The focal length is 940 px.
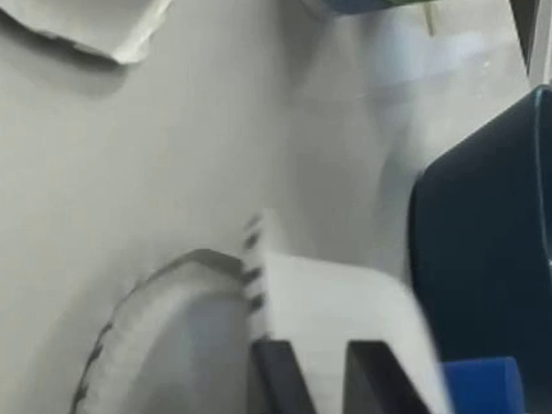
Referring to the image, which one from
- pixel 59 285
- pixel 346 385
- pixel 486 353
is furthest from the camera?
pixel 486 353

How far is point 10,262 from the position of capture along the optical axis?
7.77 inches

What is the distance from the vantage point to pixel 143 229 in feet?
0.824

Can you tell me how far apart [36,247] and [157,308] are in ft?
0.133

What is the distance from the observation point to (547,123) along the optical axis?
0.516 metres

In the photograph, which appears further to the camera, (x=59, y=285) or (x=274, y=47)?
(x=274, y=47)

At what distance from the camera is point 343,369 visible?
0.610 feet

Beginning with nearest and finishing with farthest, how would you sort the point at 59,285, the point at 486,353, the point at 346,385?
1. the point at 346,385
2. the point at 59,285
3. the point at 486,353

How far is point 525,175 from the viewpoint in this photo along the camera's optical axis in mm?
443

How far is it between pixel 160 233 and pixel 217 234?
1.40 inches

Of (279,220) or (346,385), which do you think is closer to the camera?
(346,385)

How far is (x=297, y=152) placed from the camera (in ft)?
1.191

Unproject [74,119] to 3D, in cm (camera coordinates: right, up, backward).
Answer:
(-5.0, 2.2, -22.9)

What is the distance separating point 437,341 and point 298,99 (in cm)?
16.1

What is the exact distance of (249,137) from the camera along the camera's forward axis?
1.066 feet

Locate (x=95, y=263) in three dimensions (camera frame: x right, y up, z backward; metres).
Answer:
(-0.044, -0.014, -0.227)

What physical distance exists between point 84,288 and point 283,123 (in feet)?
0.491

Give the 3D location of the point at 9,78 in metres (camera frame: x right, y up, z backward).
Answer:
(-0.060, 0.029, -0.208)

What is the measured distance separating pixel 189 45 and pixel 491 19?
0.523 metres

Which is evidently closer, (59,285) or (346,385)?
(346,385)

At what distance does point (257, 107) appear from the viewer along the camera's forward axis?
33.3cm

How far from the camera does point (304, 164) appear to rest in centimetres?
36.7

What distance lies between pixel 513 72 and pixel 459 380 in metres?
0.536
